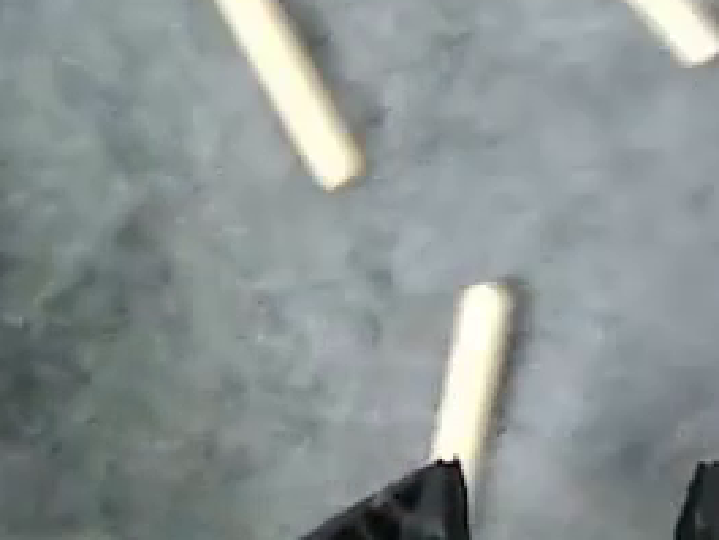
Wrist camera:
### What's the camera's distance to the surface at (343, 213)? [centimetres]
around 15.8 cm

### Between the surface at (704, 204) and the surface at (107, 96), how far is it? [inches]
around 3.1 in

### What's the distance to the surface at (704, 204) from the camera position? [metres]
around 0.145 m

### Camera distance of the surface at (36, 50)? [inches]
around 6.8 in

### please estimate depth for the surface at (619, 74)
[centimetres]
around 14.8 cm

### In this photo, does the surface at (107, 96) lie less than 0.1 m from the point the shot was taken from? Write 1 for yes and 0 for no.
0

